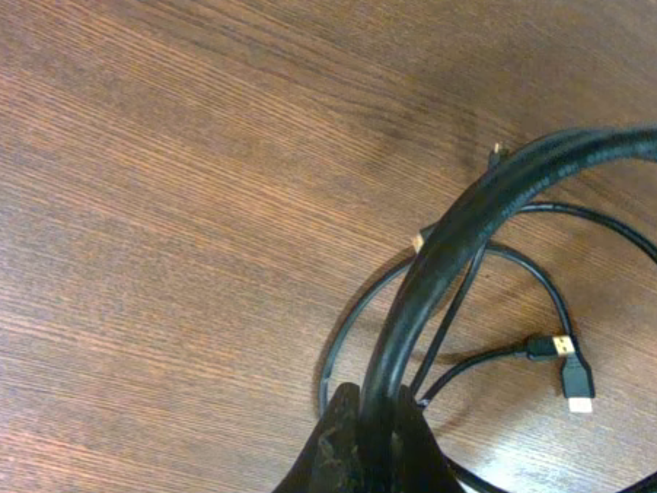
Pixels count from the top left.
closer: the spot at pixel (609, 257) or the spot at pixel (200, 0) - The spot at pixel (200, 0).
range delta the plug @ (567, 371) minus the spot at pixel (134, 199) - 5.3 centimeters.
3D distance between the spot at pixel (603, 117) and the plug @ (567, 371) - 18.1 centimeters.
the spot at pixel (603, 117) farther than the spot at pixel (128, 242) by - 4.5 centimeters.
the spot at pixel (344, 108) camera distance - 27.9 centimeters.
